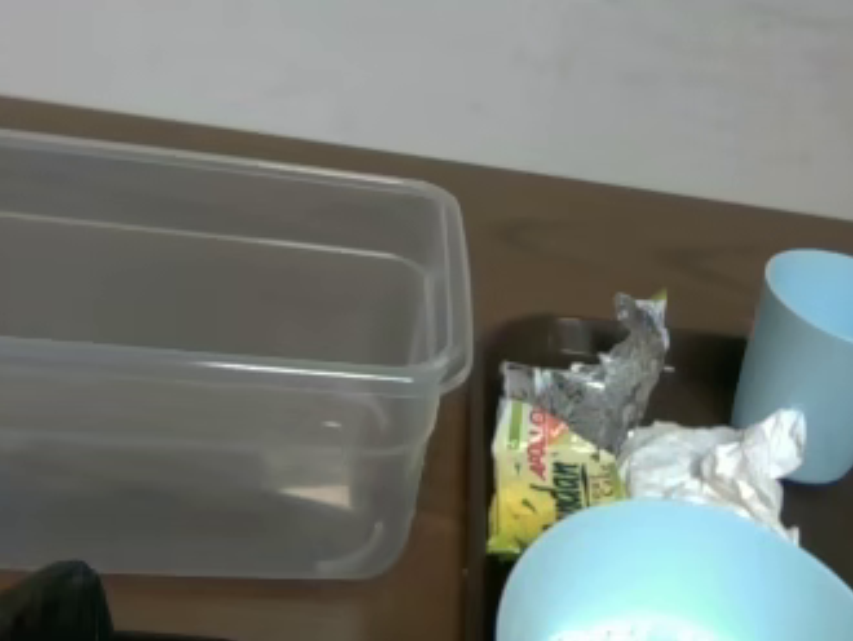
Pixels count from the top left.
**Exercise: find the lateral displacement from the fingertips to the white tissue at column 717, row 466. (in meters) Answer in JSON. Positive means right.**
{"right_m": 0.081}

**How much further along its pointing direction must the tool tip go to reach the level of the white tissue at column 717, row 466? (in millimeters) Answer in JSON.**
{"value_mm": 201}

